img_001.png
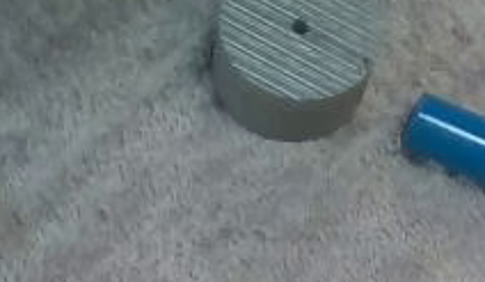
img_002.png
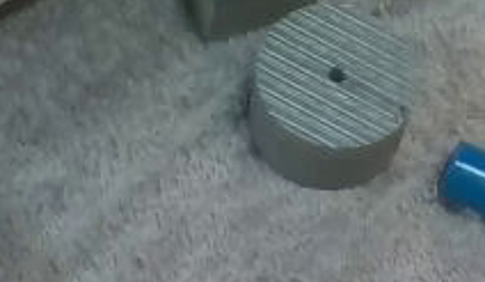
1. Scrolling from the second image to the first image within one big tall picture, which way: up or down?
down
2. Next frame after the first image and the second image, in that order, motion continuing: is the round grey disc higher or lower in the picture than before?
lower
